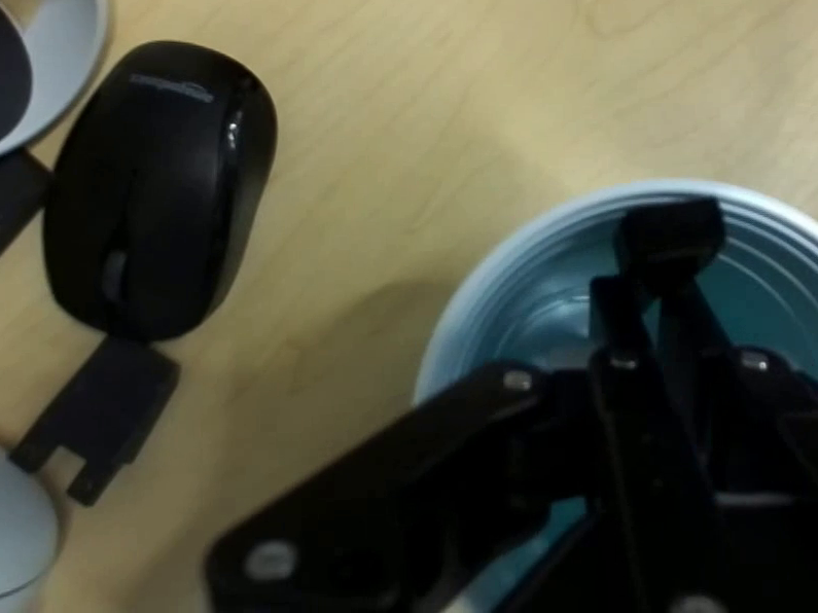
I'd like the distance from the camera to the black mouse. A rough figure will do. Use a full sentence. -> The z-distance from the camera to the black mouse is 0.23 meters.
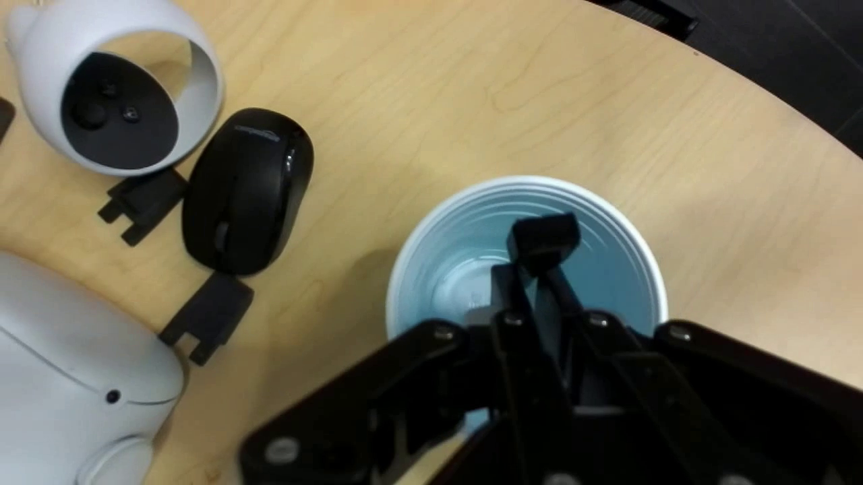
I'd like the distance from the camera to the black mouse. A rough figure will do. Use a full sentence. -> The z-distance from the camera to the black mouse is 0.27 meters.
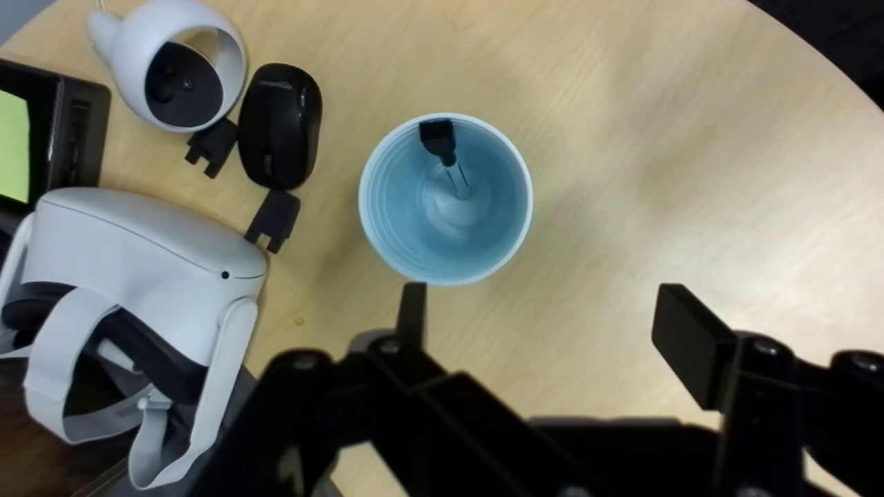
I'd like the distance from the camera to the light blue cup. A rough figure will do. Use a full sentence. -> The z-distance from the camera to the light blue cup is 0.39 meters.
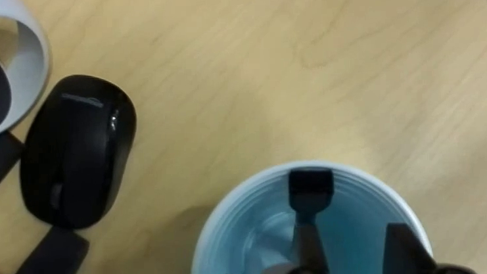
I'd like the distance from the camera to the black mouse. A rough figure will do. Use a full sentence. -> The z-distance from the camera to the black mouse is 0.29 meters.
